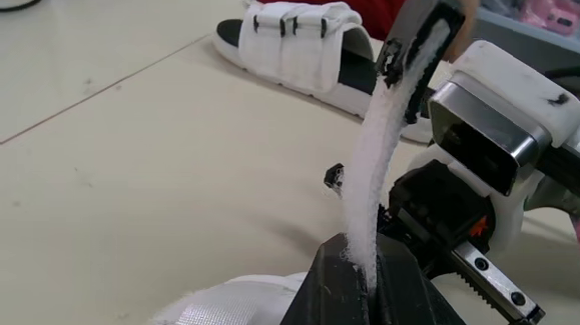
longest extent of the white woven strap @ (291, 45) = 5.2 inches.
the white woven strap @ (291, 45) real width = 3.1 inches.
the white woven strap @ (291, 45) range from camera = 14.1 inches.
